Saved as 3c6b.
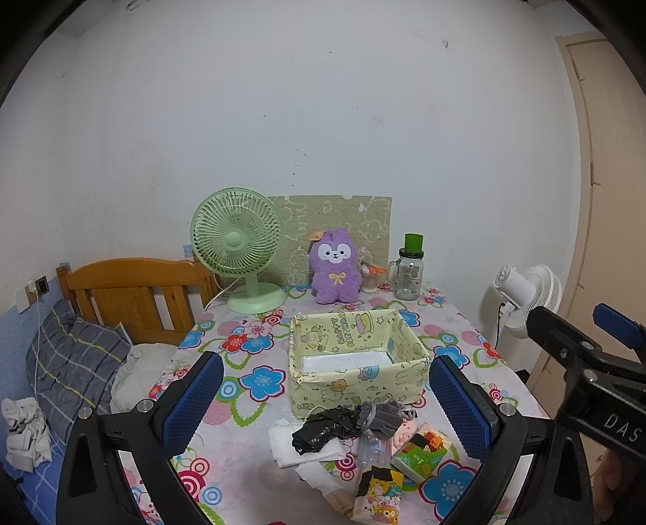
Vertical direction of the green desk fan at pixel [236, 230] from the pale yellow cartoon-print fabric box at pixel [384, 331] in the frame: up
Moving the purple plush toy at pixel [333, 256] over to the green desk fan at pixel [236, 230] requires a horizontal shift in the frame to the left.
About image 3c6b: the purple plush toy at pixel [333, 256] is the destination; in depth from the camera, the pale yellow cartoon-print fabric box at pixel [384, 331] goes farther
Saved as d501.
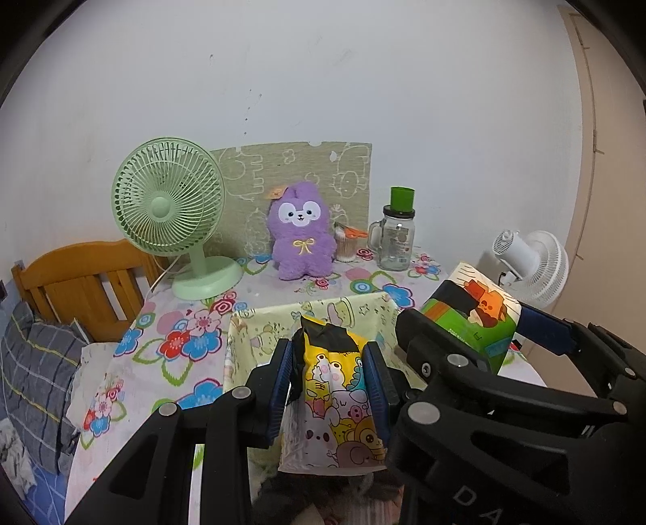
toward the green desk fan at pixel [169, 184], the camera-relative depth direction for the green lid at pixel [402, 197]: closer
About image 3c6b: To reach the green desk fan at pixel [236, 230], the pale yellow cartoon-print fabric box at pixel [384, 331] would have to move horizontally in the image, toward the left.
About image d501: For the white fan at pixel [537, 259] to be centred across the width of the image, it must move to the left.
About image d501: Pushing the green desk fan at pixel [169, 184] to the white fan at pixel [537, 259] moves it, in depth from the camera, farther
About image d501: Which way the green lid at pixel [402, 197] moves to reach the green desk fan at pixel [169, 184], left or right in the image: left.
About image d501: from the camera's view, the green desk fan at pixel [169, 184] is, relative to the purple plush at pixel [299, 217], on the left.
